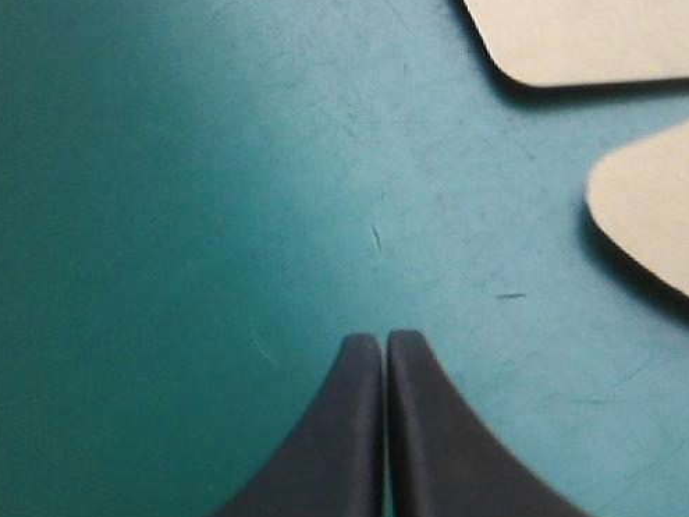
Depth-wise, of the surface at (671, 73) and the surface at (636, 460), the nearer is the surface at (636, 460).
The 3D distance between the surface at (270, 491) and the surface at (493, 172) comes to 18.5 cm.
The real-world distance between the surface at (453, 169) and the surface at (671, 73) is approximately 8.5 cm.
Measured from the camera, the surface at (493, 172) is 24.1 cm away.
